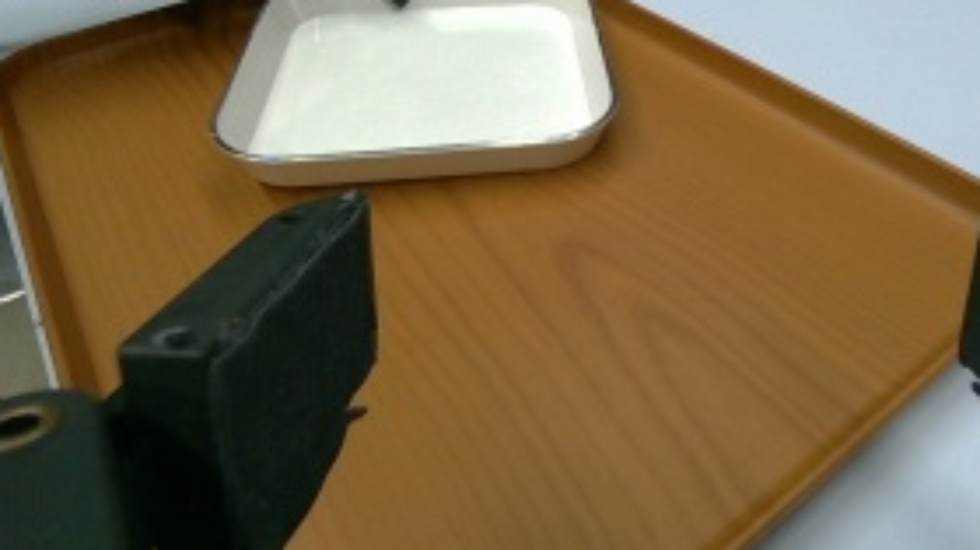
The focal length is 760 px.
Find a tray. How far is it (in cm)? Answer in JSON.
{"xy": [453, 85], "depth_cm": 34.0}
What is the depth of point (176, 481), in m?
0.063
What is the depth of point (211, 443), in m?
0.062
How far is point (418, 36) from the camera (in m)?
0.375
